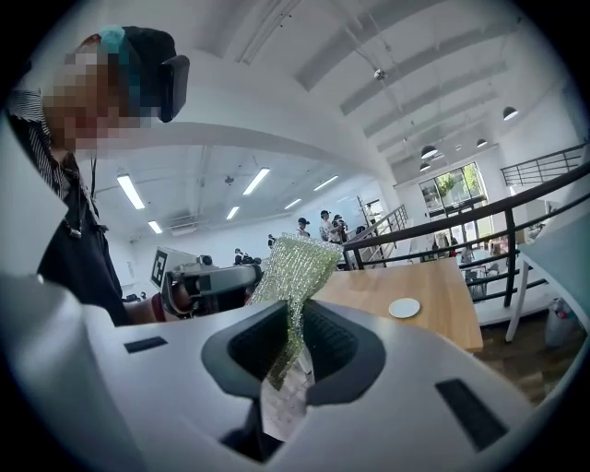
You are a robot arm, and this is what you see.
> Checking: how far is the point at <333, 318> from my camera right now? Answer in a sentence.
Looking through the camera, the point at <333, 318> is about 7.6 cm away.
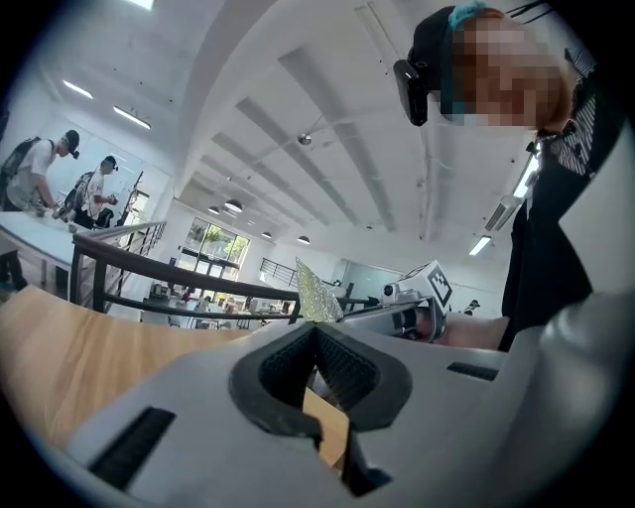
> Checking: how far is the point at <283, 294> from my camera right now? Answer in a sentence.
Looking through the camera, the point at <283, 294> is about 123.2 cm away.
